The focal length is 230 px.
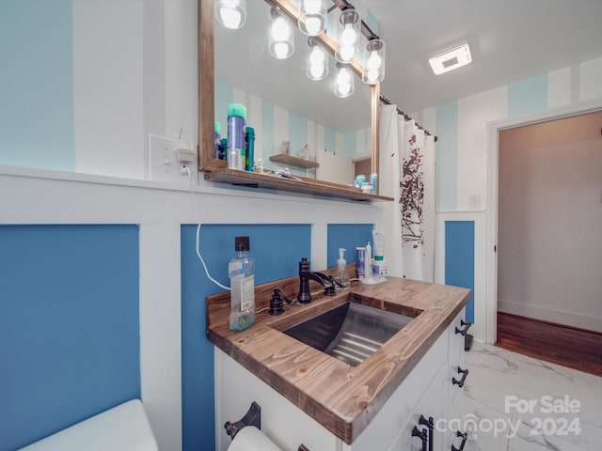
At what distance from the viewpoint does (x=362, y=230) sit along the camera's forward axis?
4.28 ft

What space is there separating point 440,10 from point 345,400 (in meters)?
1.92

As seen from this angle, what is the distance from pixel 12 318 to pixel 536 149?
3.91 metres

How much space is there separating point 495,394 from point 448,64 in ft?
7.42

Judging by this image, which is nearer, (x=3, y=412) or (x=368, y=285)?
(x=3, y=412)

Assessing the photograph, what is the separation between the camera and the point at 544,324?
2.38 metres

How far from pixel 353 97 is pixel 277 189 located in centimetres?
84

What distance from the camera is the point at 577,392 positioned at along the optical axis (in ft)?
4.63

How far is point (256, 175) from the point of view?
2.10 ft

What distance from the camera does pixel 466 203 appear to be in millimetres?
2139

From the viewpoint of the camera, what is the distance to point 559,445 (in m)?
1.09

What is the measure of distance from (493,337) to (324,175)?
2.22m

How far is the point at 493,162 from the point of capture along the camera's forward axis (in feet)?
6.58

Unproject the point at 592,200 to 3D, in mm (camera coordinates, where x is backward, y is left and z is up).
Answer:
(-2209, -2847, 244)

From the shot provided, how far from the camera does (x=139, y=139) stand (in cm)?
56

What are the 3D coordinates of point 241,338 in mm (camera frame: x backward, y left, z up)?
(-566, 150, -284)

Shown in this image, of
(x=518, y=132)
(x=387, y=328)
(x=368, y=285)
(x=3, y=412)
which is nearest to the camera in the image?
(x=3, y=412)

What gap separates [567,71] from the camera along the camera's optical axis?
1.73 m

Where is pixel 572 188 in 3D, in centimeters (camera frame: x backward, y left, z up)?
(-231, -277, 38)

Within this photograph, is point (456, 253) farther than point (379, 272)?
Yes

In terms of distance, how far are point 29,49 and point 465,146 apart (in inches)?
106

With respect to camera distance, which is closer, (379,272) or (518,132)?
(379,272)

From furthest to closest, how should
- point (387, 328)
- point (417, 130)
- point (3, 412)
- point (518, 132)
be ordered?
point (518, 132), point (417, 130), point (387, 328), point (3, 412)
